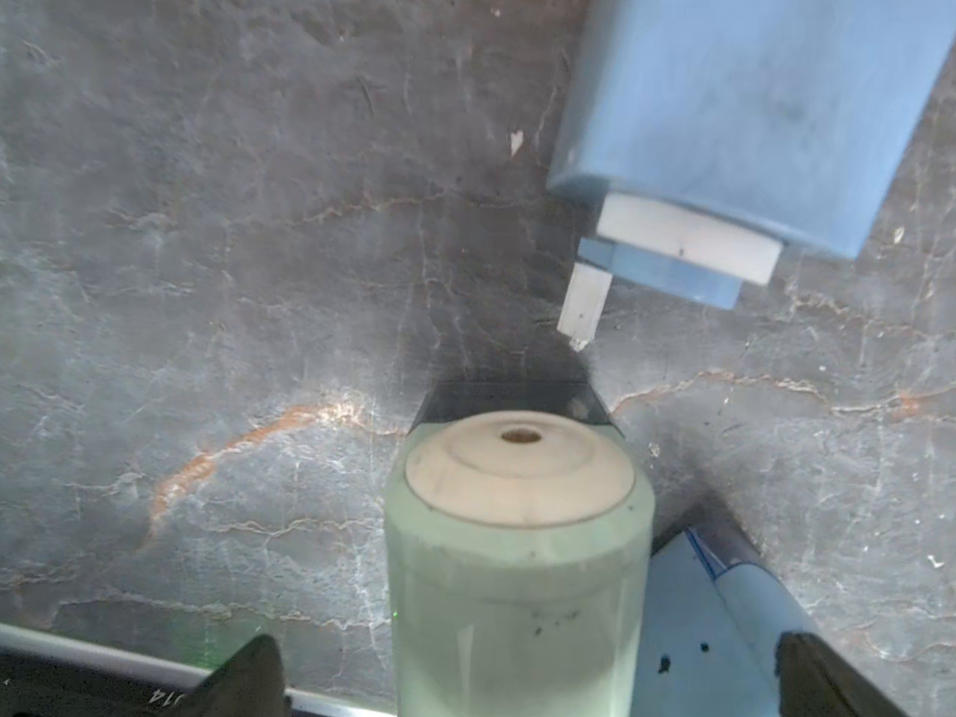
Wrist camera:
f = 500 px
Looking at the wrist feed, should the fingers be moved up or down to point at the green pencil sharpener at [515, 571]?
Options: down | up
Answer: up
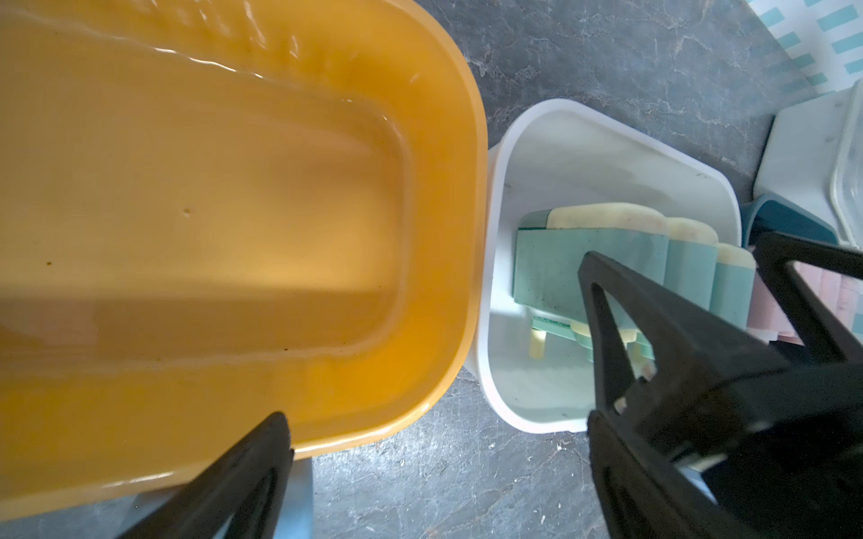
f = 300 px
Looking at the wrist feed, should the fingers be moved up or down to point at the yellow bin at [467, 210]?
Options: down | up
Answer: up
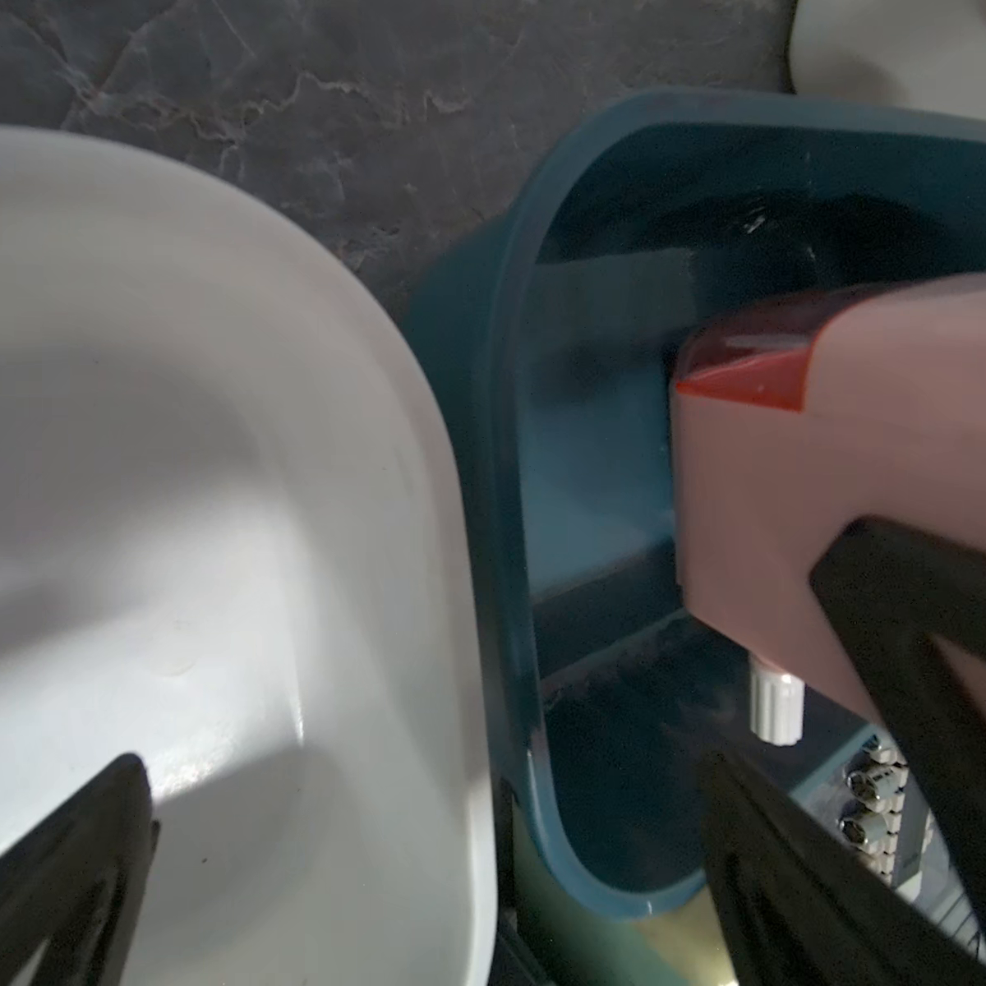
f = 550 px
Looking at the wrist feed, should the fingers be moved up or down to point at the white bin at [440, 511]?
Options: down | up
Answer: up
